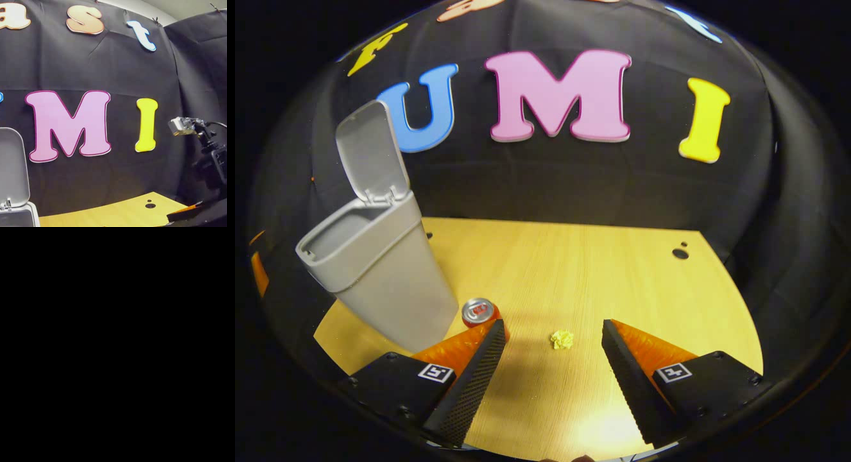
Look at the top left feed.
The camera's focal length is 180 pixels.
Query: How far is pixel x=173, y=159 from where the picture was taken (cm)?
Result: 98.5 cm
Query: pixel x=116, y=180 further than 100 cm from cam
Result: no
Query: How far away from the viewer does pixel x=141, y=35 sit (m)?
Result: 0.925 m
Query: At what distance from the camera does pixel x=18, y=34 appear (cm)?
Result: 57.4 cm
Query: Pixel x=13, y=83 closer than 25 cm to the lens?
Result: no
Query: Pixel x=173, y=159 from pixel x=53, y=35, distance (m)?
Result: 0.969 m
